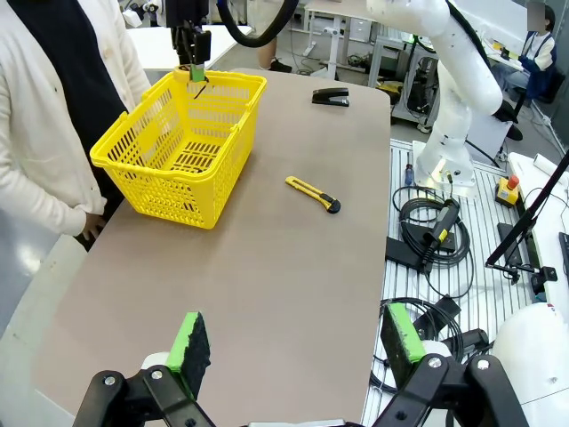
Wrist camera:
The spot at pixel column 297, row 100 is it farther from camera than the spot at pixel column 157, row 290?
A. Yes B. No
A. Yes
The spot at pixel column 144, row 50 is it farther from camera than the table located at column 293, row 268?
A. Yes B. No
A. Yes
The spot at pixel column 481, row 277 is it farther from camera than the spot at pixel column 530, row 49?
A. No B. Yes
A. No
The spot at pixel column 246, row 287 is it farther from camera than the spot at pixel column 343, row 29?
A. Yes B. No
B. No
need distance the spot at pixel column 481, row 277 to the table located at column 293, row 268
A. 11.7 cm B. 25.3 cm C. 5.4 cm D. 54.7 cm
D. 54.7 cm
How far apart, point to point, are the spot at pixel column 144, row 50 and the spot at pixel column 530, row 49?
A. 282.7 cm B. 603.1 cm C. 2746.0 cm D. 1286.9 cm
A. 282.7 cm
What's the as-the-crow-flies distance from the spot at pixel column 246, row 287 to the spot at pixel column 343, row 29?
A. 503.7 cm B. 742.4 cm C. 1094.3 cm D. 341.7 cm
D. 341.7 cm
